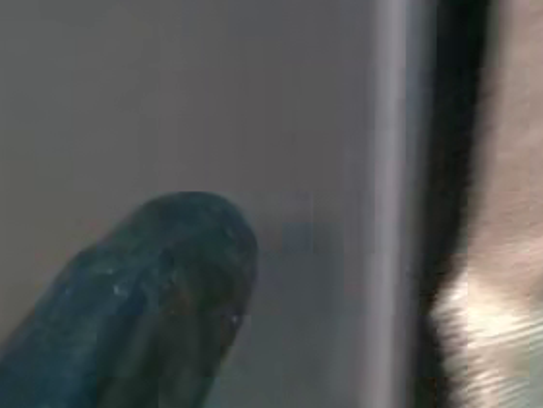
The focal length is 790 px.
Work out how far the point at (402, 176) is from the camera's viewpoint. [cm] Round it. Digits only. 15
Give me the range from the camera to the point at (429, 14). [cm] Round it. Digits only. 13
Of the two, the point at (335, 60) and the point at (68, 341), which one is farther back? point at (335, 60)
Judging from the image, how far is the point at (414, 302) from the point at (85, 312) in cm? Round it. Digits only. 10
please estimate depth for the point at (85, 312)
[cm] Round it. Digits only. 7
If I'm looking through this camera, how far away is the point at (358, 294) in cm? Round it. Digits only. 17
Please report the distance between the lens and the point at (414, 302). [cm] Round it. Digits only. 16
